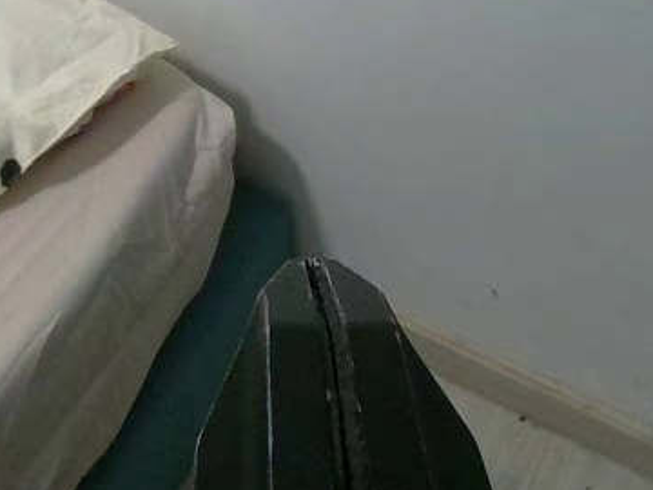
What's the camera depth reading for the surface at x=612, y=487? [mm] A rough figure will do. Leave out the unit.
839
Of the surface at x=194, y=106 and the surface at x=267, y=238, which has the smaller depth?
surface at x=194, y=106
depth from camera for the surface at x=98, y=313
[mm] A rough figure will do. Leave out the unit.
555
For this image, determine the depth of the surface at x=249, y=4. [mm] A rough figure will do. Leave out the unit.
584
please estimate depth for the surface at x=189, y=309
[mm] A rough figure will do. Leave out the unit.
708
